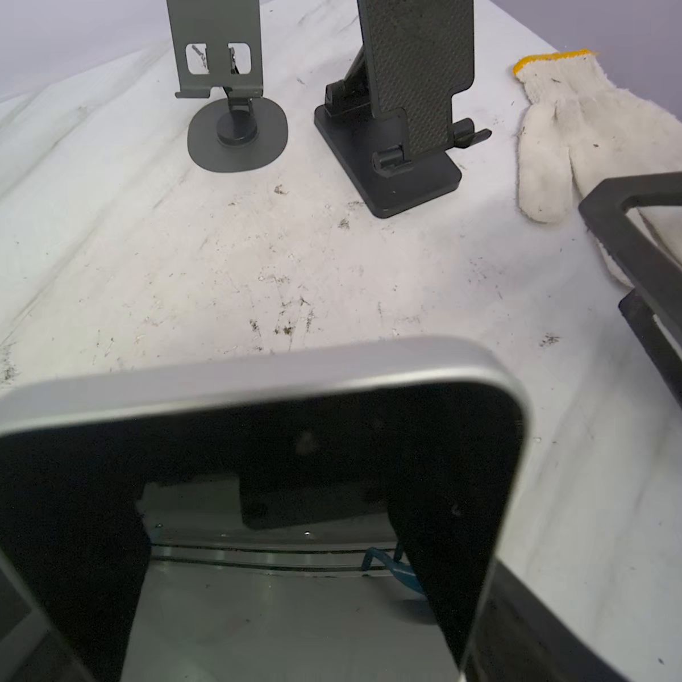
How far does the camera sit from the glove at x=595, y=133, in centimeters? No need to be exact.
Answer:
The glove at x=595, y=133 sits about 28 centimeters away.
Okay, and how long is the grey round stand at x=235, y=143, in centimeters? No need to be exact.
Answer:
Roughly 8 centimeters.
Tell me how far into the scene the grey round stand at x=235, y=143 sits, measured from the camera. In centimeters, please. No need to be exact.
Answer:
Its depth is about 31 centimeters.
